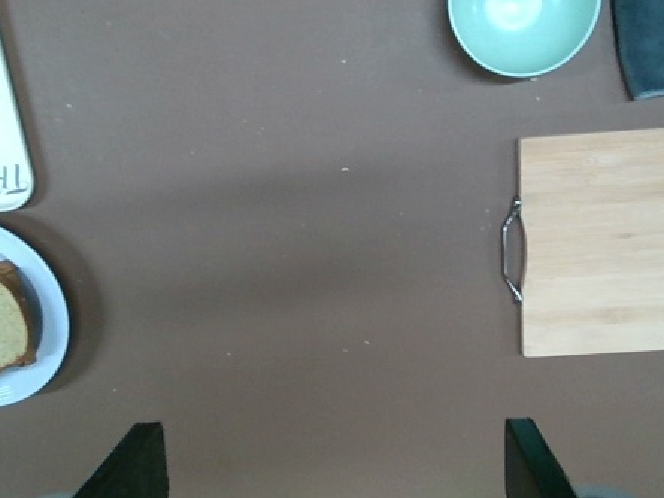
Give the depth of the point at x=245, y=202 relative to the camera. Answer in millimeters. Reply in plain English. The depth is 615 millimeters.
From the point at x=428, y=367, how far is the point at x=570, y=443? Answer in millimeters. Reply in plain English. roughly 188 millimeters
i need the depth for the point at x=615, y=18
Answer in millimeters. Reply in plain English. The camera is 524 millimeters from the point at x=615, y=18.
What distance is the point at x=646, y=492 from the camera at? Answer in millimeters. Reply in plain English. It's 657 millimeters away.
what depth is the point at x=428, y=367 at
Answer in millimeters. Reply in plain English. Roughly 644 millimeters.
So how far is the point at x=245, y=202 from the point at x=420, y=315? Answer in millimeters. Reply in plain English. approx 223 millimeters
In this photo, does the point at x=420, y=315 lie less than 800 millimeters from the point the shot was taken from? Yes.
